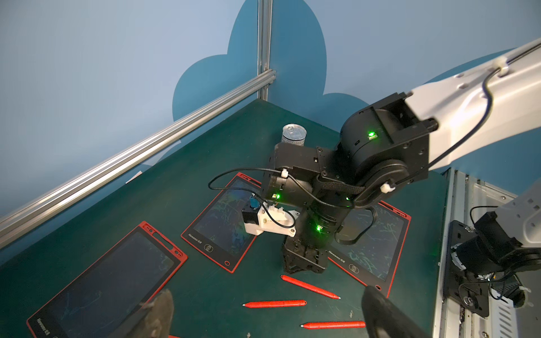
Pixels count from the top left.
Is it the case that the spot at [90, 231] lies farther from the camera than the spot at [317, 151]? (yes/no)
yes

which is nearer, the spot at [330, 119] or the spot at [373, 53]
the spot at [373, 53]

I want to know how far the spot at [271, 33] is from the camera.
roughly 0.661 m

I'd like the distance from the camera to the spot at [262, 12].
roughly 0.613 m

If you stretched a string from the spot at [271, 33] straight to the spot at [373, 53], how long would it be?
roughly 0.344 m

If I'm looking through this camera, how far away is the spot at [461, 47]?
roughly 0.448 m

